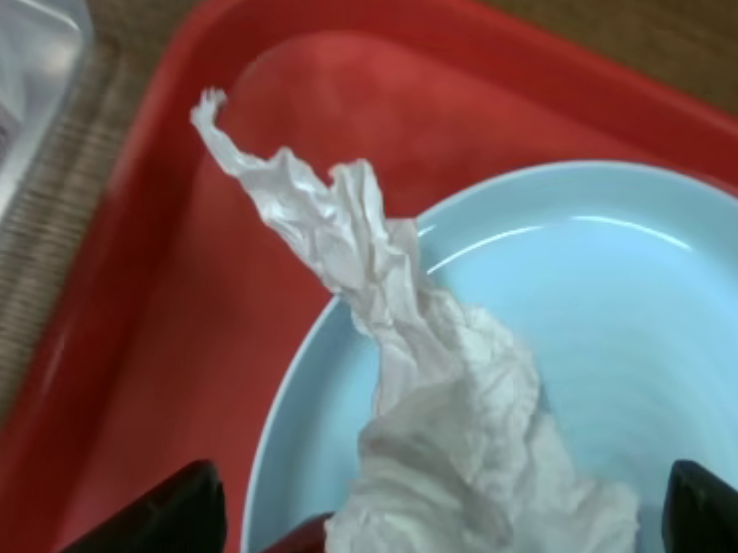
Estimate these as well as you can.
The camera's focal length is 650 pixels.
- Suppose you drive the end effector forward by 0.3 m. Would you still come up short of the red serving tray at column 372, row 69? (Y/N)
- N.
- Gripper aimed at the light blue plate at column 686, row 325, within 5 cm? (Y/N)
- N.
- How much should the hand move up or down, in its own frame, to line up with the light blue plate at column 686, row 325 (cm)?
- 2.9 cm down.
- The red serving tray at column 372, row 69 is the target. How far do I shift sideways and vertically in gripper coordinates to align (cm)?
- 2.1 cm to the left, then 4.1 cm up.
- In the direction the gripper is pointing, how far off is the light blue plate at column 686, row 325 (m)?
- About 0.094 m.
